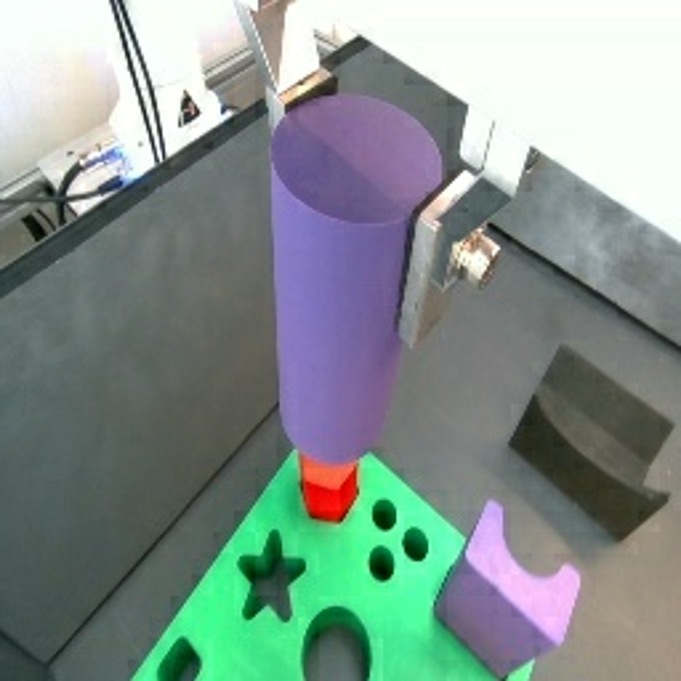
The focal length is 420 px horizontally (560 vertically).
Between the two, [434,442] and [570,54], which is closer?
[570,54]

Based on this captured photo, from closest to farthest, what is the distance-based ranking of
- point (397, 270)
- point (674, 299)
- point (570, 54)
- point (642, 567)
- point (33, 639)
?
point (570, 54)
point (397, 270)
point (33, 639)
point (642, 567)
point (674, 299)

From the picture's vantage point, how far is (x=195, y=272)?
0.416 m

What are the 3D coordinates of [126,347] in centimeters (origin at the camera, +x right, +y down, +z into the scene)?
(-19.0, 0.3, 38.3)

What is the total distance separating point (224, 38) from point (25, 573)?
34.83 inches

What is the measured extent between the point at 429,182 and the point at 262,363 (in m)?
0.354

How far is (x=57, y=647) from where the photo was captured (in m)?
0.353

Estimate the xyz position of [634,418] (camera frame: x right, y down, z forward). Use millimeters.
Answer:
(316, 59, 432)

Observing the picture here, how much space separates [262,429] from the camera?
0.459 m

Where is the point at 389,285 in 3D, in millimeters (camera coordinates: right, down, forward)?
(18, -13, 130)

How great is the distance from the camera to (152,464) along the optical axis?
0.397 m

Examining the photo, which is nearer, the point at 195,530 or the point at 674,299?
the point at 195,530

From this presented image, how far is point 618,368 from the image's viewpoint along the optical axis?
1.617 ft

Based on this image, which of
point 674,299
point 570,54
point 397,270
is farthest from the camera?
point 674,299

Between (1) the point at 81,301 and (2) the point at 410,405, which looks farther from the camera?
(2) the point at 410,405

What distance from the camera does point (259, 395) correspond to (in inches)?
18.00

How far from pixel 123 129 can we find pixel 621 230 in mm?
667

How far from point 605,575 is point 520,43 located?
0.435 metres

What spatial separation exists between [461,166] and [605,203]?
0.644ft

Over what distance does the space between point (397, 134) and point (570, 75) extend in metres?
0.079

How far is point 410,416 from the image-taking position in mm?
466

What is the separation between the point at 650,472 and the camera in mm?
428

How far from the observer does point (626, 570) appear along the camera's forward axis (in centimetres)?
38.5
